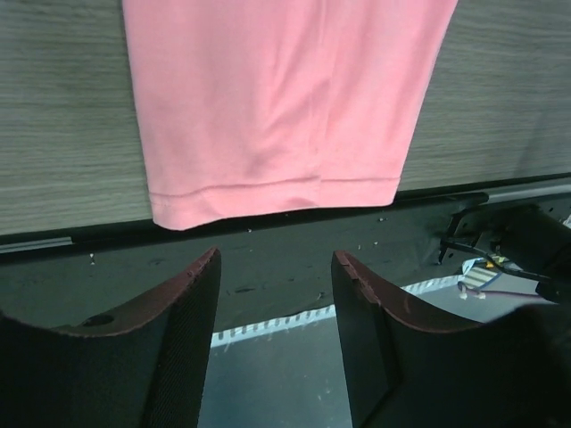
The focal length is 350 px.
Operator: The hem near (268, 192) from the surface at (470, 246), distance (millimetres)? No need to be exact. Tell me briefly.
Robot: Looks like 257 mm.
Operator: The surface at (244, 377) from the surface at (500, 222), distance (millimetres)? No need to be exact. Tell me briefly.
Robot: Looks like 317 mm.
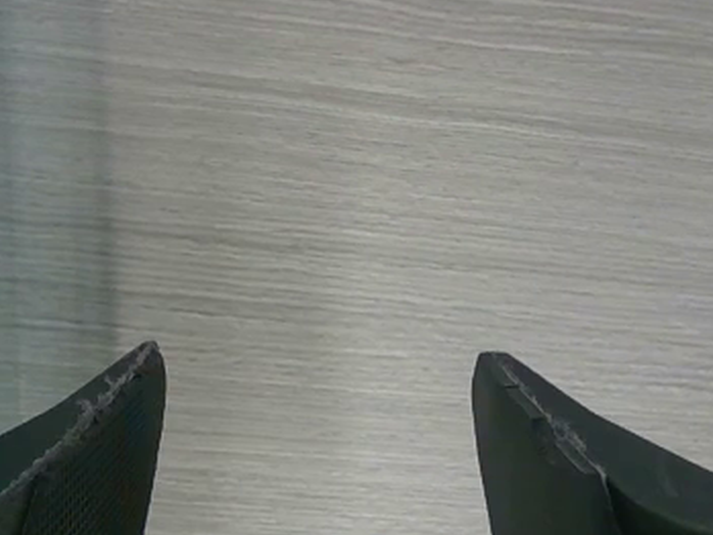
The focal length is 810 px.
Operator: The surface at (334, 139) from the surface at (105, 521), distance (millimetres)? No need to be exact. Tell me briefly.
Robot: Looks like 251 mm.
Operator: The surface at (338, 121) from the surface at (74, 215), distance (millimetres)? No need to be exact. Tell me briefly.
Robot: Looks like 117 mm.
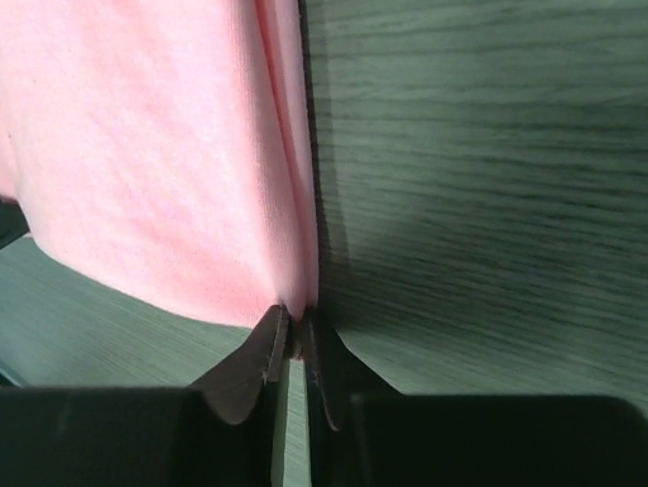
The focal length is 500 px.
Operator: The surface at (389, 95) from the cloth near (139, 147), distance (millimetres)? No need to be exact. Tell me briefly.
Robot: Looks like 83 mm.
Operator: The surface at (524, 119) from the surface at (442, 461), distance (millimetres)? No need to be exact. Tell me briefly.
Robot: Looks like 74 mm.
